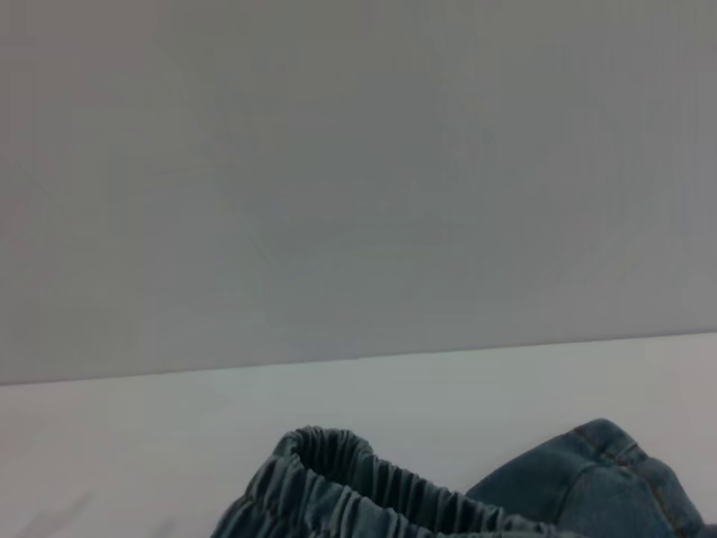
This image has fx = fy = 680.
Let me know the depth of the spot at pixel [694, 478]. 30.9 cm
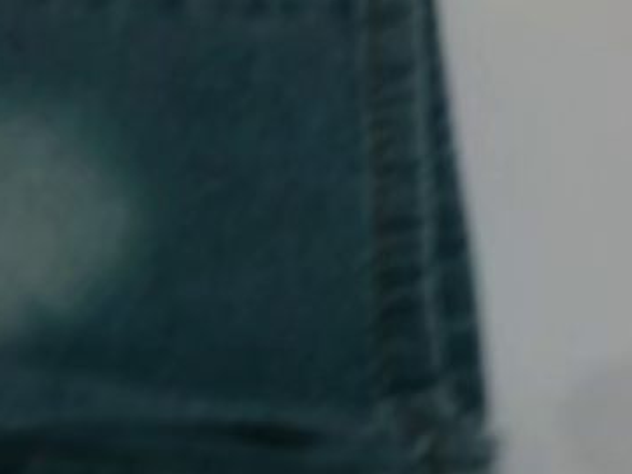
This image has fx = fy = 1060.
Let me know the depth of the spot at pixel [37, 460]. 24.1 cm
